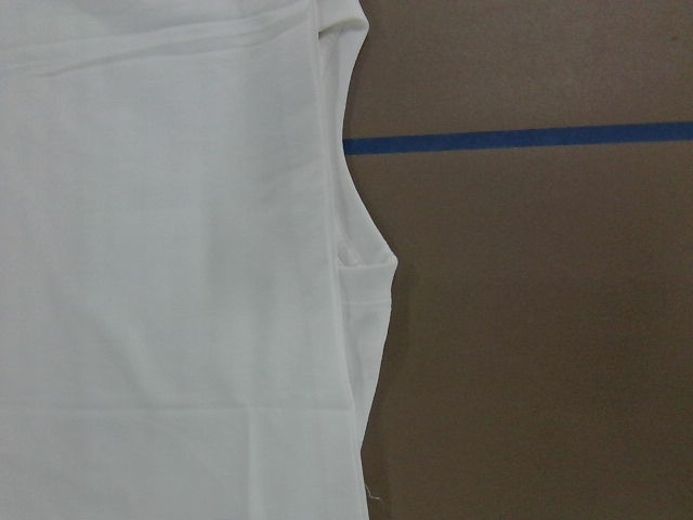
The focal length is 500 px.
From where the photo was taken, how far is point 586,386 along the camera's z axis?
265 millimetres

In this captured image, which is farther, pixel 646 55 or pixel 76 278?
pixel 76 278

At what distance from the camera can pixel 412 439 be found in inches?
10.98

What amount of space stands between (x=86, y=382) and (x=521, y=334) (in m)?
0.271

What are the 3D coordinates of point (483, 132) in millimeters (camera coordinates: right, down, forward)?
(77, -72, 286)

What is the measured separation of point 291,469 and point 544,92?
10.16 inches

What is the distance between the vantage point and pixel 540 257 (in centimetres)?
27.5

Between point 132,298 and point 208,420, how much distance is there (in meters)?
0.092

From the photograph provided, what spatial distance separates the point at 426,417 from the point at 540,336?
77mm

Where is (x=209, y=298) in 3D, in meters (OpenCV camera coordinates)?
(-0.085, 0.025, 0.309)

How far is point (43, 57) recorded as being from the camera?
0.349 m

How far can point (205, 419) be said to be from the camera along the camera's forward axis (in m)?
0.303

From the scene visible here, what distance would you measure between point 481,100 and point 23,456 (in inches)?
14.51

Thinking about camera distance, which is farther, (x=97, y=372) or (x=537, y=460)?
(x=97, y=372)

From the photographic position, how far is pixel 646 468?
10.08 inches

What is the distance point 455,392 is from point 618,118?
174 mm

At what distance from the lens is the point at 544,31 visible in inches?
11.17

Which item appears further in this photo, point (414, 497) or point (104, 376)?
point (104, 376)

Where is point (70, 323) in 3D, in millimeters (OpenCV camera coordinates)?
(-182, 43, 328)

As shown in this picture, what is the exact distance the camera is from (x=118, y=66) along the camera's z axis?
13.26 inches

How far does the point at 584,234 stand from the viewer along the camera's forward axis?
10.67 inches
